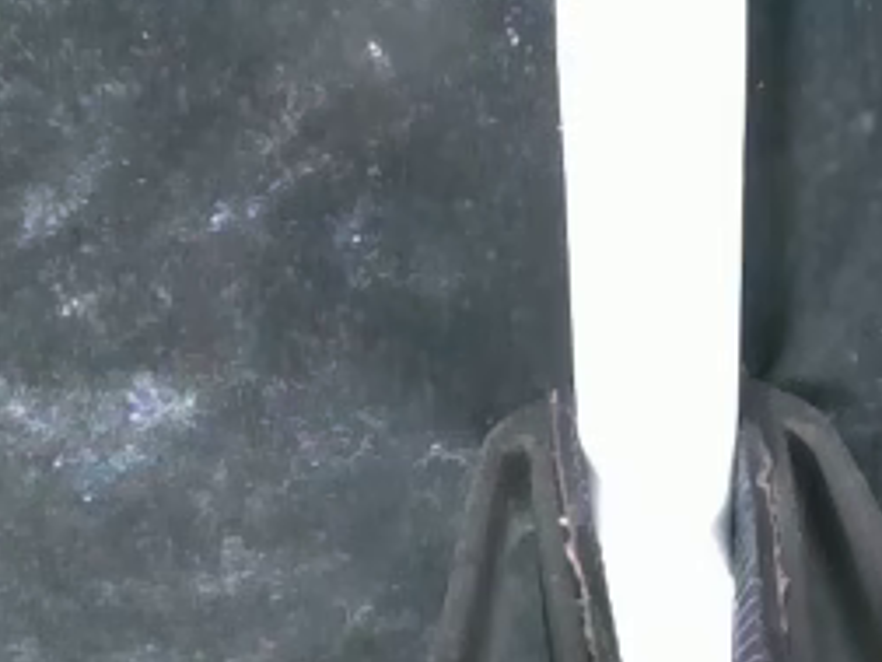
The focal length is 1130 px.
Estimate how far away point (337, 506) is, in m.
0.12
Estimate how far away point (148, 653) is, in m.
0.13
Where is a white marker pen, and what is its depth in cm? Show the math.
Location: (649, 127)
Edges: (579, 409), (736, 409)
Size in the image = 736 - 579 = 157 px
True size: about 1.4 cm
Depth = focal length * true size / size in the image = 1130 * 1.4 / 157 = 10.1 cm
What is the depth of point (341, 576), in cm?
12.6
